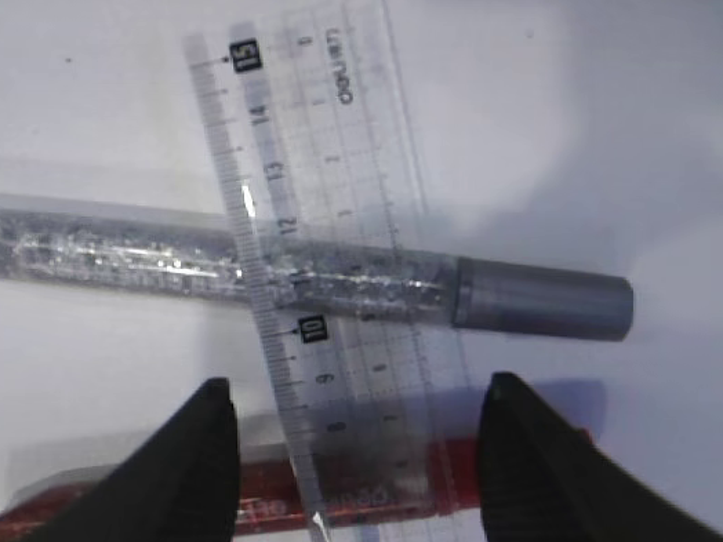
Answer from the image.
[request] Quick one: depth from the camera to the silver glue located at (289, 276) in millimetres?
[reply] 127
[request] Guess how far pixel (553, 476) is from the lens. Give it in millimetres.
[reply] 85
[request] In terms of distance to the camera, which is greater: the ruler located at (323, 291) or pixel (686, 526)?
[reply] ruler located at (323, 291)
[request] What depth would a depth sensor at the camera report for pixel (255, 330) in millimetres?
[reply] 142
